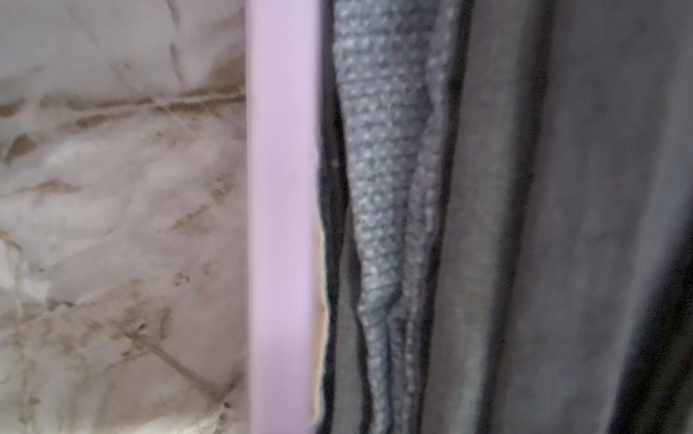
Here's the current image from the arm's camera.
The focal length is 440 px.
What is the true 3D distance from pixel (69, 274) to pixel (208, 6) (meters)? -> 0.073 m
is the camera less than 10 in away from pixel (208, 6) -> yes
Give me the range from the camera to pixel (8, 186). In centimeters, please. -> 9.6 cm
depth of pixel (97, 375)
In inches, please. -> 4.1 in
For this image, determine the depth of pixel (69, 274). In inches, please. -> 4.0 in
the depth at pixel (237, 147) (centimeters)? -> 11.6 cm
